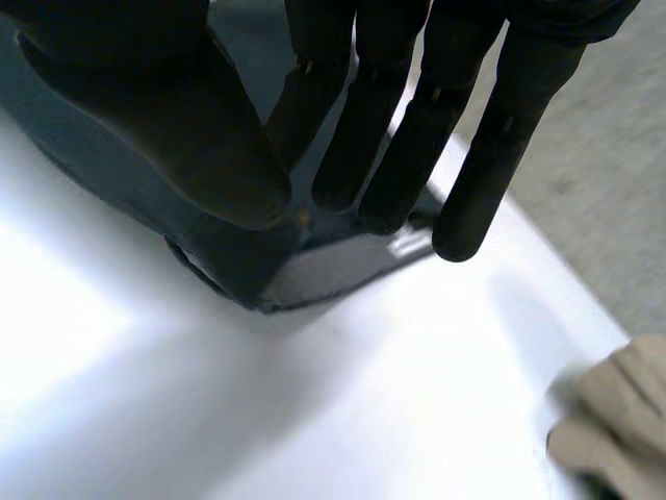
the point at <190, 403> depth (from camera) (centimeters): 22.1
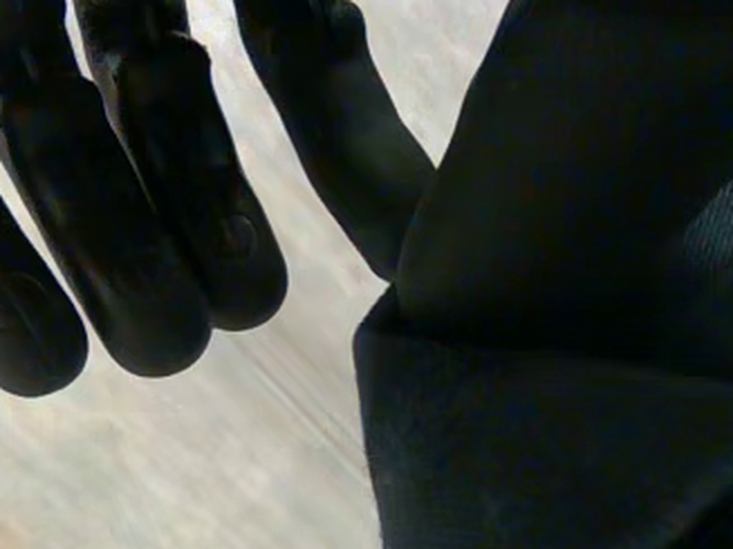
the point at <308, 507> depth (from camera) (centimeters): 70.1
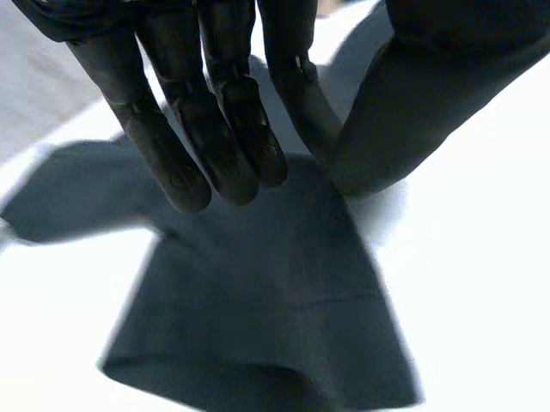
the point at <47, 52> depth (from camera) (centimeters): 62.2
